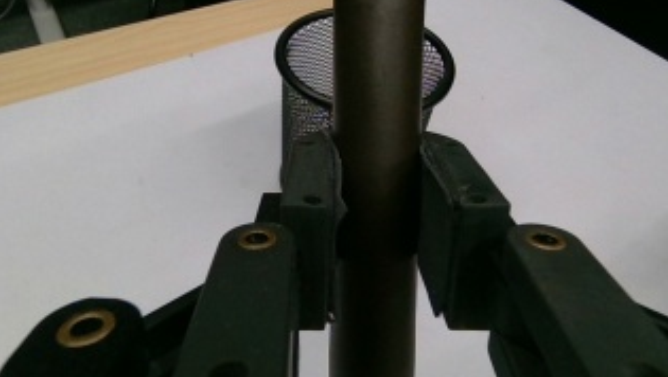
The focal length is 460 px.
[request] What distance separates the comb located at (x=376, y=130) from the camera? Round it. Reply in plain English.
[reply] About 8 cm.
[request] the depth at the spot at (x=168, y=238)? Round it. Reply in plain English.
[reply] I'd say 27 cm.
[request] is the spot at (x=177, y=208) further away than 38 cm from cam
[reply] No.
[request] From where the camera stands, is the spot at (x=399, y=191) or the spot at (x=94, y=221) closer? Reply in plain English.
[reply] The spot at (x=399, y=191) is closer.
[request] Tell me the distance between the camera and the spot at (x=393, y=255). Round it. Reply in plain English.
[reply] It's 9 cm away.
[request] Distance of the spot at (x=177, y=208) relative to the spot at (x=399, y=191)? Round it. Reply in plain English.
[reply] Best guess: 22 cm.
